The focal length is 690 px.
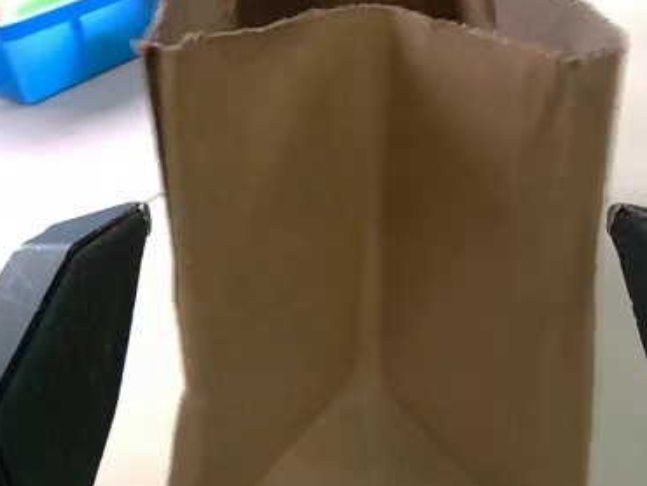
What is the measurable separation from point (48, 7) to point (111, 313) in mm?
396

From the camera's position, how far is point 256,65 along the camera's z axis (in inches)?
4.26

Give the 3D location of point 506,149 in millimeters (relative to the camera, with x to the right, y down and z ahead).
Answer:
(29, -15, 108)

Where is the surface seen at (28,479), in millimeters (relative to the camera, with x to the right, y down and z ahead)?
(-28, 22, 67)

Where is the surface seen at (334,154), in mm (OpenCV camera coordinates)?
(2, -16, 128)

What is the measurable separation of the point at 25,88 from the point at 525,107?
41.0 centimetres

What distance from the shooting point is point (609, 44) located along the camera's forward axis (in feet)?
0.327

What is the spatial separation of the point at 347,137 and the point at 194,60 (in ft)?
0.120

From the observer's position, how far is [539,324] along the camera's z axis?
0.380ft

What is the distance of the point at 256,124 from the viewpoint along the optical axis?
0.113m

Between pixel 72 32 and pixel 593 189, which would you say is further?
pixel 72 32

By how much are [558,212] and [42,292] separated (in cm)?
7.3

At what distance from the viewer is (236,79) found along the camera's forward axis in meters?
0.107

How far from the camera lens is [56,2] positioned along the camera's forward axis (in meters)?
0.460

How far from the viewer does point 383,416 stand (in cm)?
16.8

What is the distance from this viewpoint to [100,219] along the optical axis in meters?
0.091

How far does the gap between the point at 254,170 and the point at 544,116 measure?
48 mm

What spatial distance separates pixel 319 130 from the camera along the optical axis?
123 mm
